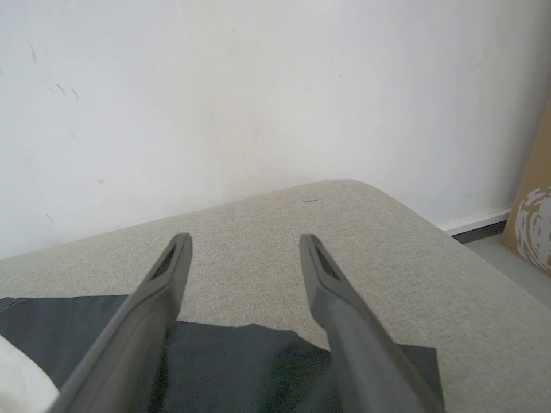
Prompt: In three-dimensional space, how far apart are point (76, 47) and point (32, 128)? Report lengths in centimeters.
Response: 15.4 centimeters.

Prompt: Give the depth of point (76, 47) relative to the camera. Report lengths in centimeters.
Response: 38.9 centimeters.

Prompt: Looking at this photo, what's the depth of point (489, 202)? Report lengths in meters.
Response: 0.791 meters.

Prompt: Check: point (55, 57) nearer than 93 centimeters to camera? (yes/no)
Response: Yes.

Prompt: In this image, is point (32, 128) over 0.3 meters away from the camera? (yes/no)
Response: Yes.

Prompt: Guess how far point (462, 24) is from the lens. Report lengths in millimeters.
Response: 531 millimeters.

